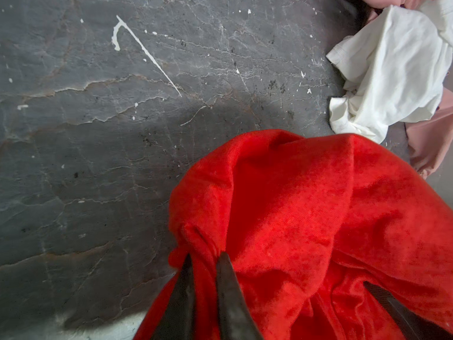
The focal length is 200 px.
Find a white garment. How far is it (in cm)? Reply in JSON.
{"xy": [393, 62], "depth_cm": 27.0}
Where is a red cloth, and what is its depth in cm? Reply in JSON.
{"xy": [350, 237], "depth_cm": 14.0}
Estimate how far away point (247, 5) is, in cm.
23.0
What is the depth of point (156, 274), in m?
0.14
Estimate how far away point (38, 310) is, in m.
0.11
